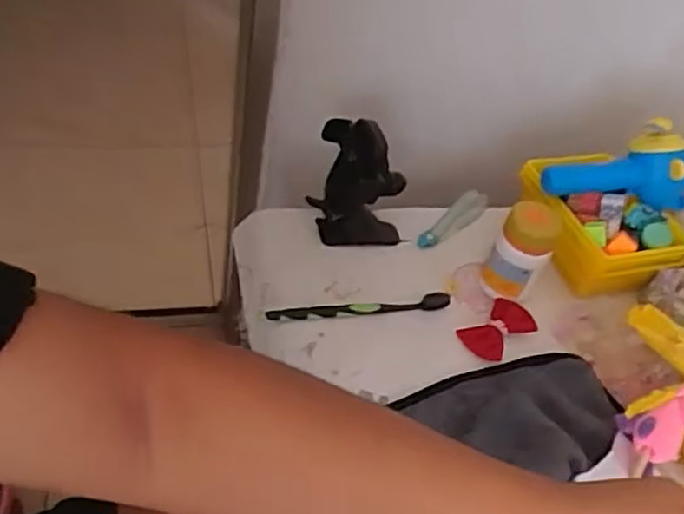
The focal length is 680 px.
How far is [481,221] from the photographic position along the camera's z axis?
739mm

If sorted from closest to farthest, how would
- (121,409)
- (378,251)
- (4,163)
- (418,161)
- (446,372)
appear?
1. (121,409)
2. (446,372)
3. (378,251)
4. (418,161)
5. (4,163)

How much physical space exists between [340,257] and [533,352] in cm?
20.2

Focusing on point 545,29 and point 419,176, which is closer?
point 545,29

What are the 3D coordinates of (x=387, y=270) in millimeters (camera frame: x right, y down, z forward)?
(45, 13, 668)

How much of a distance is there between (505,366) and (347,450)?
0.289 metres

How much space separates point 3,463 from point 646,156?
58.4 cm

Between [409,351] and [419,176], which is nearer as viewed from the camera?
[409,351]

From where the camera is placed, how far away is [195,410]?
0.321m

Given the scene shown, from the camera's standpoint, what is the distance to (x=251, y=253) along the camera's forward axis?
67.7 centimetres

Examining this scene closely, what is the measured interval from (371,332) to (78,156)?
102.5cm

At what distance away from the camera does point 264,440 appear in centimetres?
33.5

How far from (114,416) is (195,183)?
113.3cm

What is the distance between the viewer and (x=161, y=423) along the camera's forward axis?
0.317 meters

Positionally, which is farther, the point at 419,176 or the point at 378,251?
the point at 419,176

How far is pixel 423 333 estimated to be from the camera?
0.614 metres

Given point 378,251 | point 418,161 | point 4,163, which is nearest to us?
point 378,251

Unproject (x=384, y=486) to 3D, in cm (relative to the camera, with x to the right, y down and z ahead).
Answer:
(2.2, 11.6, 34.6)

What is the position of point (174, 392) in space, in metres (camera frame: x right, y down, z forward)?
(-0.078, 0.063, 0.317)

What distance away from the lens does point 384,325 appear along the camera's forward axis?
0.617 m

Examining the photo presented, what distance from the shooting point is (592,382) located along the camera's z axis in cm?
60.2

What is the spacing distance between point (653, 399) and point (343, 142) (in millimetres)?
357

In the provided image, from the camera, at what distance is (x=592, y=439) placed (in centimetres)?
54.1
